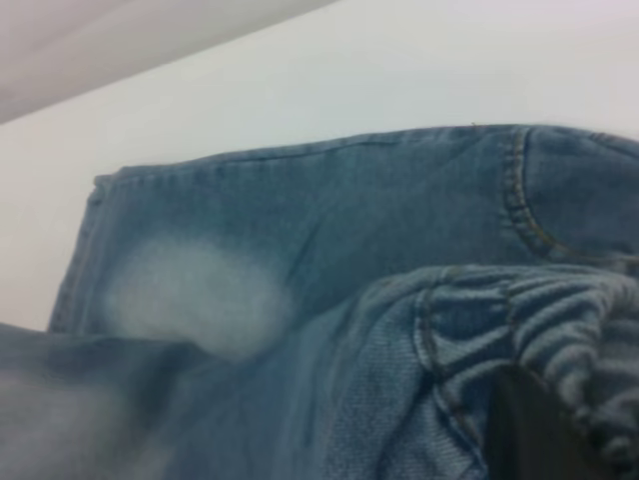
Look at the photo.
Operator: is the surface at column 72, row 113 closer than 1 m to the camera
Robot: yes
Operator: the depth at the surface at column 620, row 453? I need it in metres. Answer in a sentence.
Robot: From the viewpoint of this photo, the surface at column 620, row 453 is 0.10 m away.
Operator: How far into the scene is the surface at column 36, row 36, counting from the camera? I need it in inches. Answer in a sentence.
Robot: The surface at column 36, row 36 has a depth from the camera of 23 in.
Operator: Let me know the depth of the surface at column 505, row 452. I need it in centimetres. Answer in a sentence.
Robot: The distance from the camera to the surface at column 505, row 452 is 9 cm.
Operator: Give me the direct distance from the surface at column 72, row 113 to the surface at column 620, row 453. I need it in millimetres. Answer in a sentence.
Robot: The actual distance between the surface at column 72, row 113 and the surface at column 620, row 453 is close to 591 mm.
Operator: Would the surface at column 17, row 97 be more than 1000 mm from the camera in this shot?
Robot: no
